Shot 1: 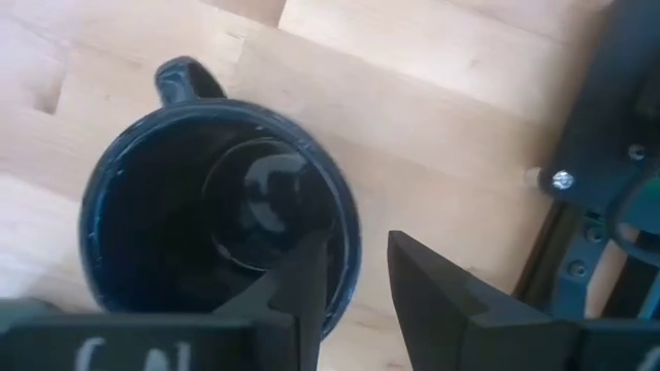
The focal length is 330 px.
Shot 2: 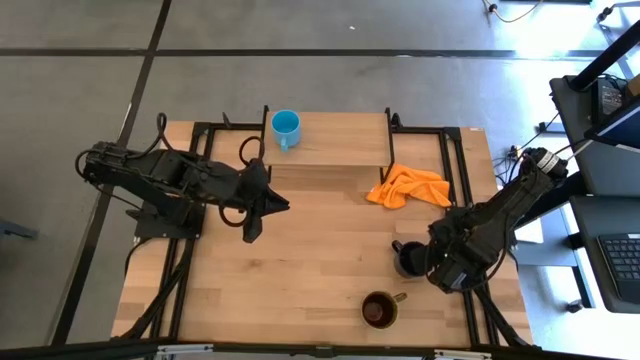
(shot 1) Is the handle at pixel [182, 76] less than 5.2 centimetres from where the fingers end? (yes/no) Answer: no
